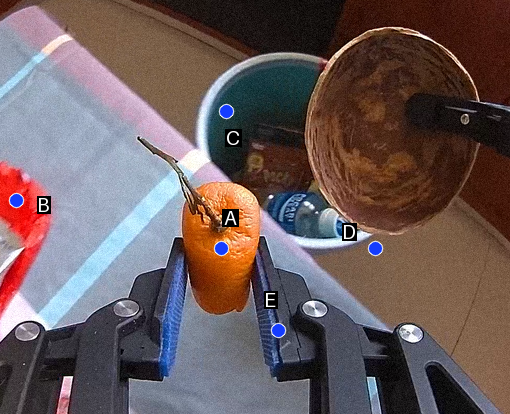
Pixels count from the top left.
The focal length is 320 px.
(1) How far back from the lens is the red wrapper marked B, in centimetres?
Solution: 19.0 cm
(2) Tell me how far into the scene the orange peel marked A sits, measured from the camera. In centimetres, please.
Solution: 10.5 cm
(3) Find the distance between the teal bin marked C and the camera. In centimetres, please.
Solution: 36.3 cm
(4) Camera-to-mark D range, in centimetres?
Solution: 76.0 cm
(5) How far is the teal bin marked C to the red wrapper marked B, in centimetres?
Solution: 24.9 cm
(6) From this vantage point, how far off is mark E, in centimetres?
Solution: 7.8 cm
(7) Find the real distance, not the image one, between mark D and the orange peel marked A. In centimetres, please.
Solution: 73.1 cm
